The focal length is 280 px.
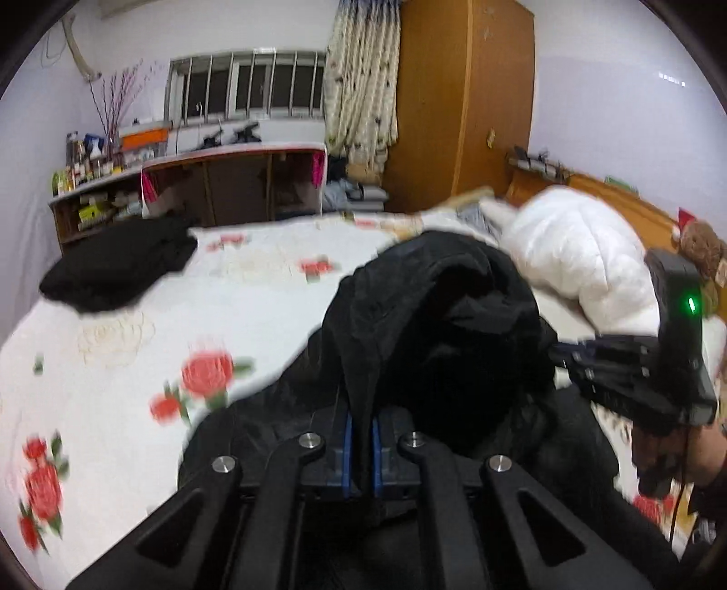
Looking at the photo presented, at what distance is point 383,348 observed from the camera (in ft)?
0.349

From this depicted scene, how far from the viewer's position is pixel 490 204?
3.665 feet

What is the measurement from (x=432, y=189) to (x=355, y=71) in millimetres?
962

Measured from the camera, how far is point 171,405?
30.1cm

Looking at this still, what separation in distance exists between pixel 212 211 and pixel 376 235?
986 millimetres

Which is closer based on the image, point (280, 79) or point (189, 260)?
point (189, 260)

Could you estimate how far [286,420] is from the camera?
0.461 ft

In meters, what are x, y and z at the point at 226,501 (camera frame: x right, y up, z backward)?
(-0.032, -0.047, -0.051)

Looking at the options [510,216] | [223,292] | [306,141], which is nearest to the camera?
[223,292]

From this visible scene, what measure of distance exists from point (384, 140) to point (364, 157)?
7.15 inches

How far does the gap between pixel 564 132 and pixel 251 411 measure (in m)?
1.737

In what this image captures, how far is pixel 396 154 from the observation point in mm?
1615

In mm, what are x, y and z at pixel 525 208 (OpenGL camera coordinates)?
(576, 355, -791)

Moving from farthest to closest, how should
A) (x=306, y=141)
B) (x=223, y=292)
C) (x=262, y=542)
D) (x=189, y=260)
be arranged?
(x=306, y=141), (x=189, y=260), (x=223, y=292), (x=262, y=542)

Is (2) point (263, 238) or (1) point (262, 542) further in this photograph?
(2) point (263, 238)

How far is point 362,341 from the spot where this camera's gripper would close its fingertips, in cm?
3.1

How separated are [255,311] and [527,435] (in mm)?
479

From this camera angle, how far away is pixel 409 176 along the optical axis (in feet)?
5.017

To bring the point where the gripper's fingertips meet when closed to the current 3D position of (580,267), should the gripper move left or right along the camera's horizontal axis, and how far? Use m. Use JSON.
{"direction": "right", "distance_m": 0.571}

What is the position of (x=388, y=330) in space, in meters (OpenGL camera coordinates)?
(0.012, -0.008, -0.111)

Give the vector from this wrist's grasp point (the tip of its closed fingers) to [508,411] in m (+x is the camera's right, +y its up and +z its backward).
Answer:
(0.104, -0.034, -0.034)

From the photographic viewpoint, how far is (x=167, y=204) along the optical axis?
104.0 cm

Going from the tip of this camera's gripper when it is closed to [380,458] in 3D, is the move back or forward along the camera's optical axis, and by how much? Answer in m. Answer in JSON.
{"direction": "back", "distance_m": 0.060}

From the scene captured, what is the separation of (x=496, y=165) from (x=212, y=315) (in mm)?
1474

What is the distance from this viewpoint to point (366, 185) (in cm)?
155.2

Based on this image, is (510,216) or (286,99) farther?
(286,99)

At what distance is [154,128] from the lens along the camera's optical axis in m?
1.000
